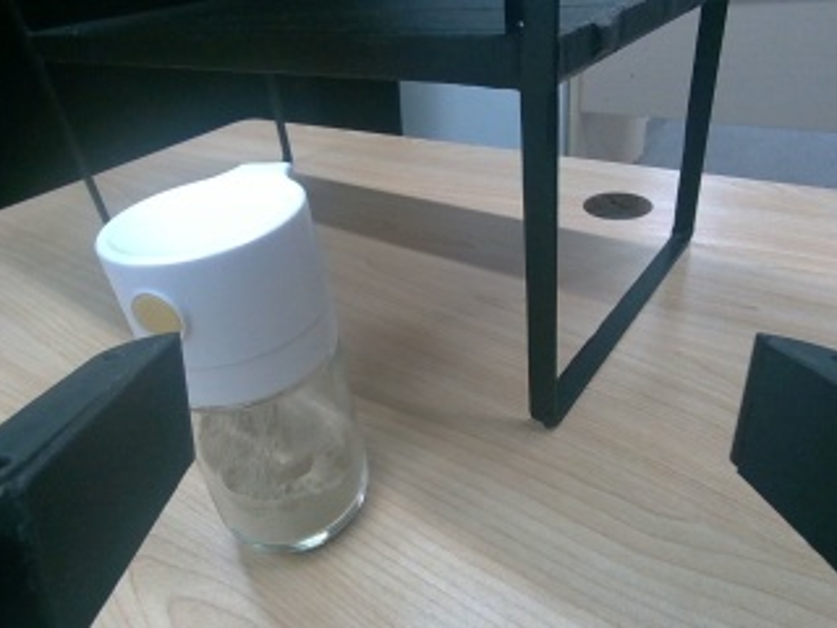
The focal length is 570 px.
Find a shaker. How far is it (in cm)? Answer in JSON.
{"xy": [249, 365], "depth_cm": 17.7}
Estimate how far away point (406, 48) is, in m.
0.221
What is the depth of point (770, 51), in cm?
128.9
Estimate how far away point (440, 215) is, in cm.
51.2
